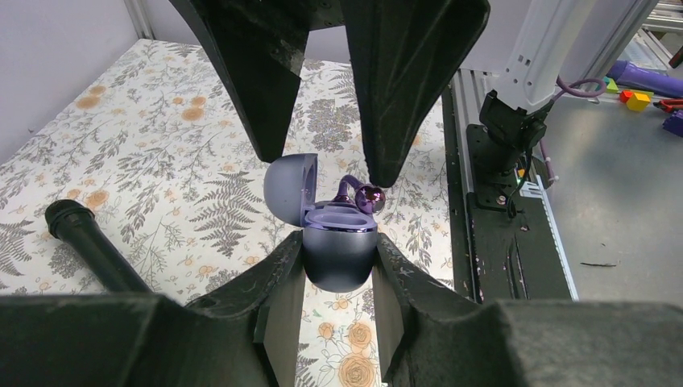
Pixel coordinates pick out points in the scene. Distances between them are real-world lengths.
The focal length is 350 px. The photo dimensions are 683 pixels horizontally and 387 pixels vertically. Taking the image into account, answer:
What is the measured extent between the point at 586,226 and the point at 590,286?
0.347 ft

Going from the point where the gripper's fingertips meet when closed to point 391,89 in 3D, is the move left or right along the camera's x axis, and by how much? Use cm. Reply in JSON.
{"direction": "right", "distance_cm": 1.9}

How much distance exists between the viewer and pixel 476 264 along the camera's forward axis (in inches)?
18.61

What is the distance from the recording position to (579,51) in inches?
28.60

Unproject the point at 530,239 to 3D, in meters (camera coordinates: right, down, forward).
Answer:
(0.272, 0.061, 0.500)

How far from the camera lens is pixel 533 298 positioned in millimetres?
442

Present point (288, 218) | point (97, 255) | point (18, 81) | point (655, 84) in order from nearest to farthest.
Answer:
point (288, 218) → point (97, 255) → point (18, 81) → point (655, 84)

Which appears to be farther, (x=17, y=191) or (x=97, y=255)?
(x=17, y=191)

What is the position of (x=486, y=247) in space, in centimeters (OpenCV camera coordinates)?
(20.4, 7.1, 49.0)

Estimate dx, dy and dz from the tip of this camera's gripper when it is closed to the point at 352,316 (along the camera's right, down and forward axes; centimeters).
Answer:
(1.3, 12.5, 26.9)

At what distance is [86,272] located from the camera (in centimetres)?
43.4

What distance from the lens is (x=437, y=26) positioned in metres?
0.128

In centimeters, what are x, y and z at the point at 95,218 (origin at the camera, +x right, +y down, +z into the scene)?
(-35.1, 3.0, 48.6)

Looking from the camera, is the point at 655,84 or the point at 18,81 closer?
the point at 18,81

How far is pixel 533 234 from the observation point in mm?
506

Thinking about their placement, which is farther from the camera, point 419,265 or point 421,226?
point 421,226

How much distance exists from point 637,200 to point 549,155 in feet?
0.489

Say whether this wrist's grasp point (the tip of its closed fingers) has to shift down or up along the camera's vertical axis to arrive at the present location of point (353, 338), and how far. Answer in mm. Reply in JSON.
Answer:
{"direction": "down", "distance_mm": 145}

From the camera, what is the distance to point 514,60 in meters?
0.425

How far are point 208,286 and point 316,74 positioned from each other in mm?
508

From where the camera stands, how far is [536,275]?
464mm

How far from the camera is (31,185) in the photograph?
1.694 ft

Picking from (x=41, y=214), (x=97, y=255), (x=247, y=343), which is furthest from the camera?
(x=41, y=214)

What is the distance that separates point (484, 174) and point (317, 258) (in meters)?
0.513

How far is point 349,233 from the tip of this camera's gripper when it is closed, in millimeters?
34

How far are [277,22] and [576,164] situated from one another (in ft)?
2.048

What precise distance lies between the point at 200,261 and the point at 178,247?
0.133 feet
